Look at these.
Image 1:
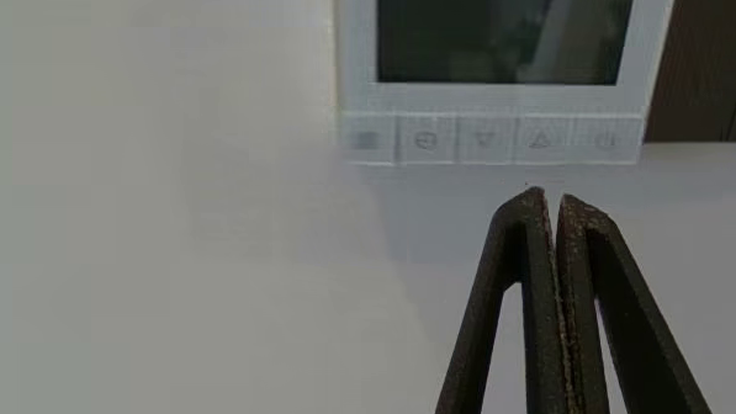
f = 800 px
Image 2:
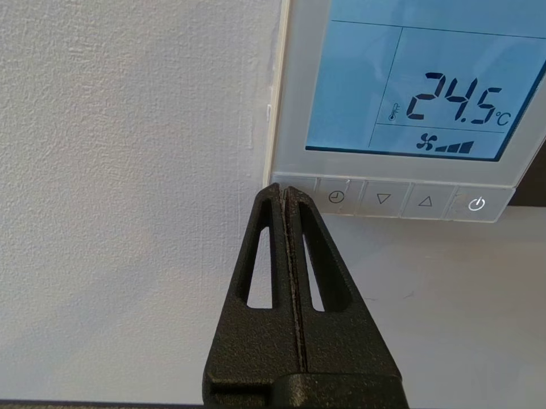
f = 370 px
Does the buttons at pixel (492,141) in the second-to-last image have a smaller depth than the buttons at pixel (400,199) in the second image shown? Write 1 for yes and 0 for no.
0

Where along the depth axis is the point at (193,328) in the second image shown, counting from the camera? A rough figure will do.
approximately 18 centimeters

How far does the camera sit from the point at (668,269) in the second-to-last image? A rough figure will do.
approximately 27 centimeters

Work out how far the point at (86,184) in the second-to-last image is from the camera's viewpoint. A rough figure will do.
approximately 25 centimeters

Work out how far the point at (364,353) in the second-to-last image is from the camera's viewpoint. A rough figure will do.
approximately 28 centimeters

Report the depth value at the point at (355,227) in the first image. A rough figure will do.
approximately 26 centimeters

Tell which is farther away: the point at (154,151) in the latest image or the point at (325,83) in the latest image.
the point at (154,151) in the latest image

